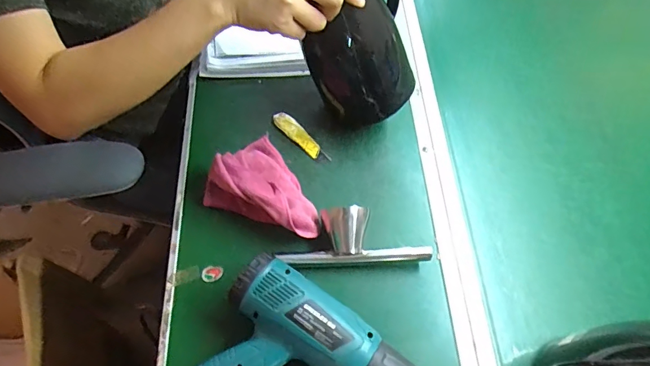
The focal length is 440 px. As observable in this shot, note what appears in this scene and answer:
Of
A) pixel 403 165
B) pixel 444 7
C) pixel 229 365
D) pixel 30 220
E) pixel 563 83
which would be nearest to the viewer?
pixel 229 365

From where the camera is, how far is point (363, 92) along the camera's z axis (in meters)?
0.598

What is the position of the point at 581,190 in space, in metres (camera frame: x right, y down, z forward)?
(0.360, 0.010, 0.627)

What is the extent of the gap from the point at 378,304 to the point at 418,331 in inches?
2.15

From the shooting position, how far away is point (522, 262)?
0.574m

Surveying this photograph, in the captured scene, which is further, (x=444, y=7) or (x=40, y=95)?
(x=444, y=7)

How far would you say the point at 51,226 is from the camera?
3.840 feet

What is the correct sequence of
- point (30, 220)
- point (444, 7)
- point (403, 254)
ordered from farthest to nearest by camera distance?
1. point (30, 220)
2. point (444, 7)
3. point (403, 254)

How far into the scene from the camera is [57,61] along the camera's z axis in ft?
1.475

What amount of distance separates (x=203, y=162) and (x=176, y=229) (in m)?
0.106

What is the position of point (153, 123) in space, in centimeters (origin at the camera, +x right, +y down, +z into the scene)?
(-27.1, -9.3, 69.8)

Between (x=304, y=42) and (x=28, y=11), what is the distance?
0.971 ft

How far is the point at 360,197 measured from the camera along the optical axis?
60.0 cm

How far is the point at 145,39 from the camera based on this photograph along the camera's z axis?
17.64 inches

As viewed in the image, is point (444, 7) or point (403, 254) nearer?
point (403, 254)

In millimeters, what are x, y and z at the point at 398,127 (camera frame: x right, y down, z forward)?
(108, -82, 655)

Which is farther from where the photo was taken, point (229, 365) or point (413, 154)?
point (413, 154)

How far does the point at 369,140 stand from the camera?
64.2cm

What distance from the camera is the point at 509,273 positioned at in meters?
0.563

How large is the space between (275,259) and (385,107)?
267 millimetres

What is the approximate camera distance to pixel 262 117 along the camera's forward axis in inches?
26.20

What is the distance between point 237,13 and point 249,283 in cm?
28.1

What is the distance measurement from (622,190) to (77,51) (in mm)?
711
